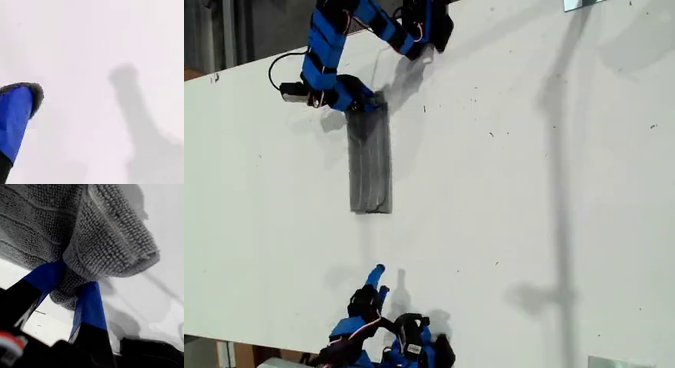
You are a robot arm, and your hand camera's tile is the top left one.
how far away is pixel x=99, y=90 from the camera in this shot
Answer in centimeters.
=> 23.2cm.
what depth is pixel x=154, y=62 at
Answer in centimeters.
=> 21.7cm.
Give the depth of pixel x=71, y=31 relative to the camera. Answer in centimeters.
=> 24.1cm.
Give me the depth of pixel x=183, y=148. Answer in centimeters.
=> 21.1cm.
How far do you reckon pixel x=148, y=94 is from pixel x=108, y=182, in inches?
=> 2.2in.
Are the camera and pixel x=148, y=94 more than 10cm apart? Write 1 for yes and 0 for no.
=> 1
